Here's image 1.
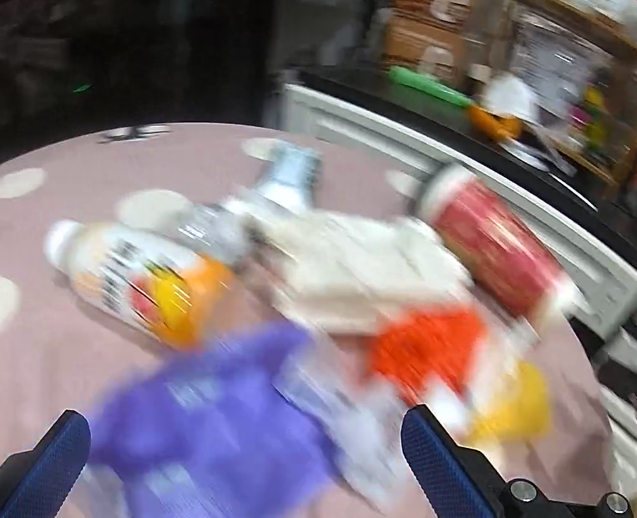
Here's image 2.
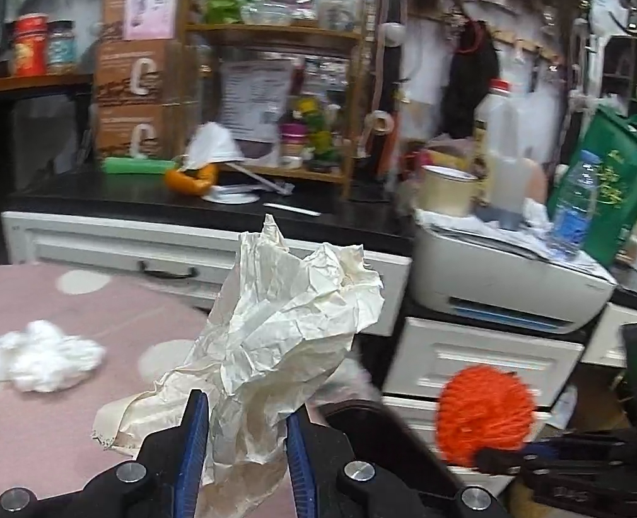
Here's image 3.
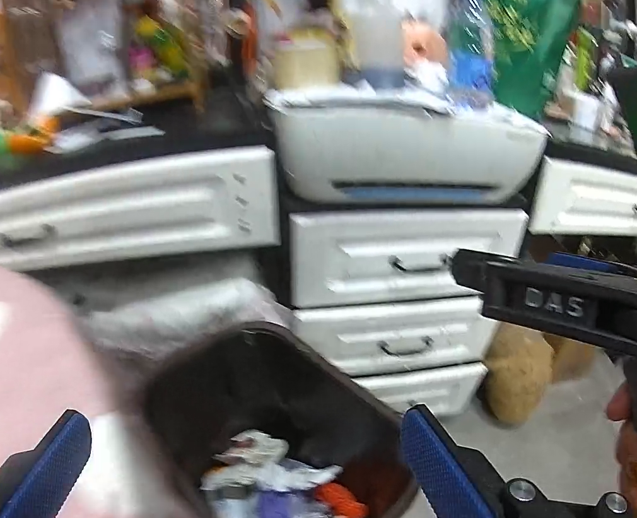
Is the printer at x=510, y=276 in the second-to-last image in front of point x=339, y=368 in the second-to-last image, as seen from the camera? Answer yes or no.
yes
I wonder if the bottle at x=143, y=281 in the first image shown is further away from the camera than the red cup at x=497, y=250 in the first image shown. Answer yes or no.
no
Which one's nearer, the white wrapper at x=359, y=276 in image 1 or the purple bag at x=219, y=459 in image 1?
purple bag
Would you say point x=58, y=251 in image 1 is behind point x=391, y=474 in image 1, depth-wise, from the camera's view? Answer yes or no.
yes
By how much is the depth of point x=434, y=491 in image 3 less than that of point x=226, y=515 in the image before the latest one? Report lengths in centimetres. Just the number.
2.2
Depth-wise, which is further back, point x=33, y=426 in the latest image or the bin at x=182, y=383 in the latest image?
bin at x=182, y=383 in the latest image
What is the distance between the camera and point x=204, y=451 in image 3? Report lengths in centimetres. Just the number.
49.9
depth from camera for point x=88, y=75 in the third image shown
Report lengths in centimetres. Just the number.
56.6
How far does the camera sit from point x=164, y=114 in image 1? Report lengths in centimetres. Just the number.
126.8
